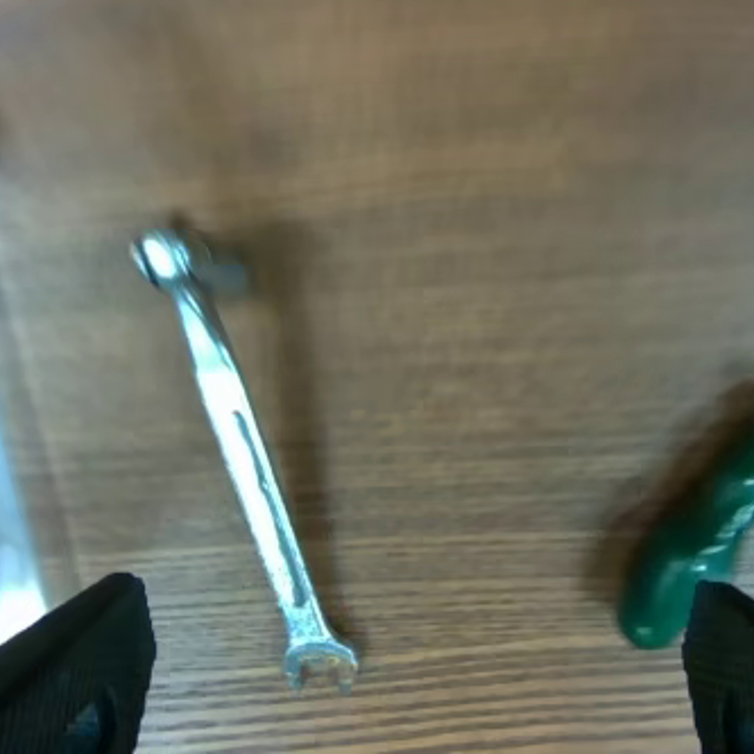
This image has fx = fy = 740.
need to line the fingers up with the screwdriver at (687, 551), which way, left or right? right
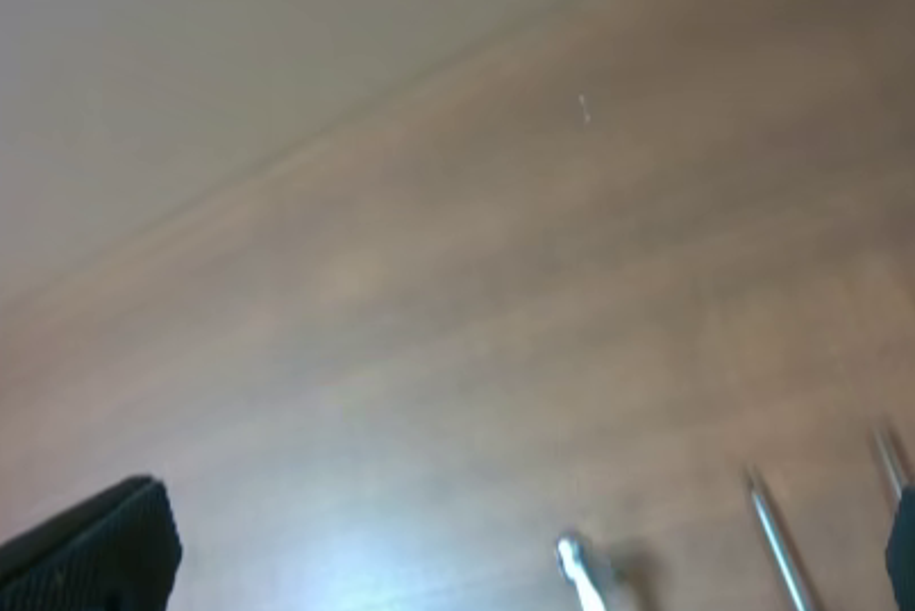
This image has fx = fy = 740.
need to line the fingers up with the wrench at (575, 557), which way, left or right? right
